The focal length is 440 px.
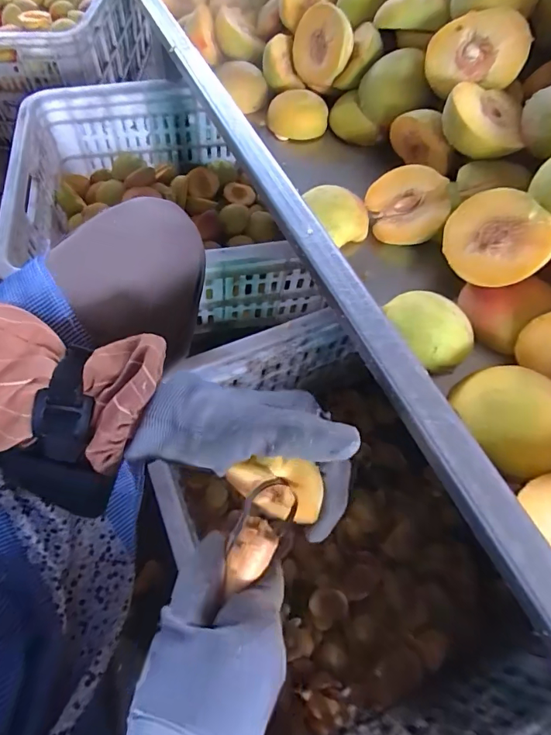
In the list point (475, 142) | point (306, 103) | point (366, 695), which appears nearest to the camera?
point (475, 142)

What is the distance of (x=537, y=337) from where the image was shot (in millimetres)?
292

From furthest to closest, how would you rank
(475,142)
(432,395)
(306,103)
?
1. (306,103)
2. (475,142)
3. (432,395)

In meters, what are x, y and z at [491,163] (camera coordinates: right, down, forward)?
(0.151, -0.148, 0.315)

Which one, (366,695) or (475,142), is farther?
(366,695)

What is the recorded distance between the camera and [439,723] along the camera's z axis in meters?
0.464

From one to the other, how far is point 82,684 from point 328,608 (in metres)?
0.295

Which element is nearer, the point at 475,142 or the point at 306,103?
the point at 475,142

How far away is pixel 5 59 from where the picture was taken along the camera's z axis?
0.638 m

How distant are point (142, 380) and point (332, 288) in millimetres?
126

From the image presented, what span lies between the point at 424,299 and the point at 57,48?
74.7cm

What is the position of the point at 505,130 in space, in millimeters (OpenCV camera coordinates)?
(159, -169, 308)

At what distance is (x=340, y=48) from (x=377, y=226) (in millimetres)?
167

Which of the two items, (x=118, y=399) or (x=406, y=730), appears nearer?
(x=118, y=399)

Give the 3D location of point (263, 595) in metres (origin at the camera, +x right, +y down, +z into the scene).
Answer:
(-0.009, 0.107, 0.248)

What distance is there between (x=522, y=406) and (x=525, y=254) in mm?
92

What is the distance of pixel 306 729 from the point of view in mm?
530

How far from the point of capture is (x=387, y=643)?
549 millimetres

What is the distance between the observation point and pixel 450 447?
0.793ft

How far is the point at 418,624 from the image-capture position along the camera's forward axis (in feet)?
1.838

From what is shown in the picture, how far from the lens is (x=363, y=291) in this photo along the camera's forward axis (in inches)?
10.74

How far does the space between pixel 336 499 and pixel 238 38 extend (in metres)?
0.430

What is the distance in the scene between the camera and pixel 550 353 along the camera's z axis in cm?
29.2
